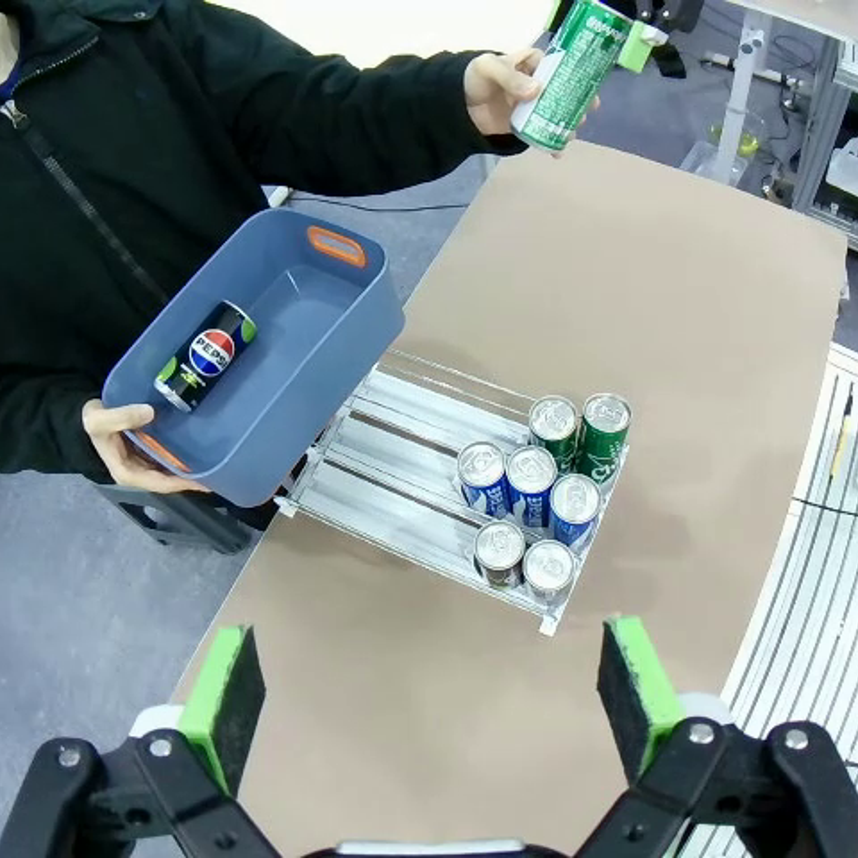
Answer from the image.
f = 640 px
Which would take more copies to span the length of a table: the Pepsi can at column 197, row 367 or the blue bin at column 308, row 277? Answer: the Pepsi can
Which should you avoid if you want the larger object, the Pepsi can at column 197, row 367 or the blue bin at column 308, row 277? Answer: the Pepsi can
